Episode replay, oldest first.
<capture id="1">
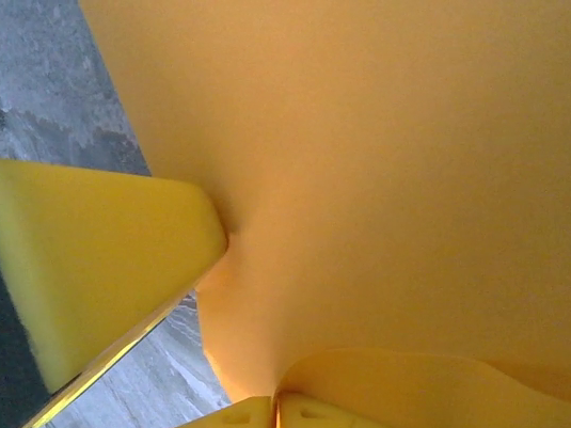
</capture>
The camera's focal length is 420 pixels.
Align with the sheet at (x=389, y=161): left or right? right
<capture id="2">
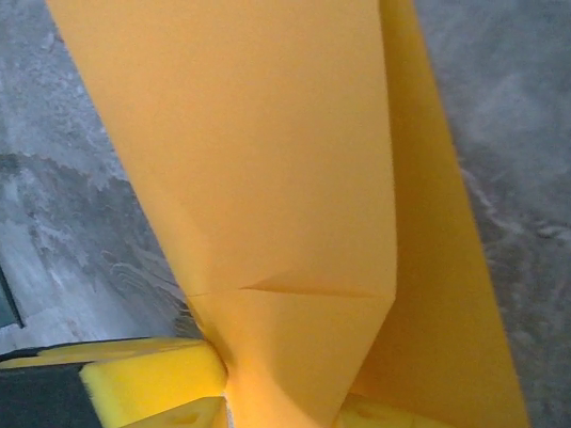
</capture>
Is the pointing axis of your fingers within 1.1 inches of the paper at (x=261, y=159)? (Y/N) N
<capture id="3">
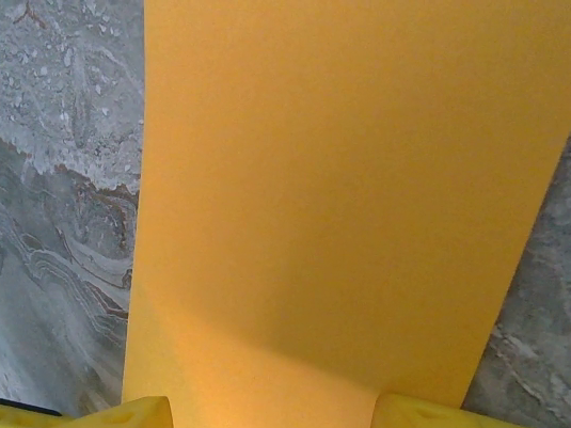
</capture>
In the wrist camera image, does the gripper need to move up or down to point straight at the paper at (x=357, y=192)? up
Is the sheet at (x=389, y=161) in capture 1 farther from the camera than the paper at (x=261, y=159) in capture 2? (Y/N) N
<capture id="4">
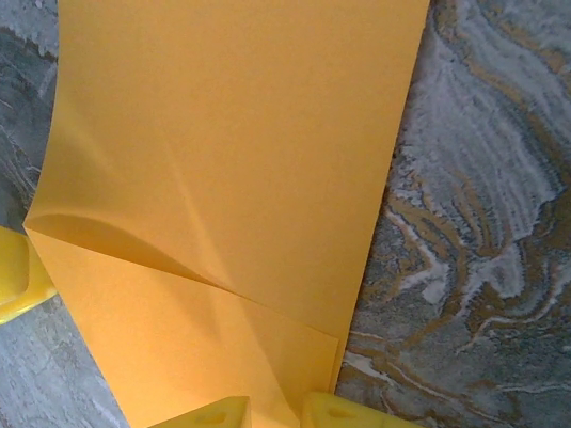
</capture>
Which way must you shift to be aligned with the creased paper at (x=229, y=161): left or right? left
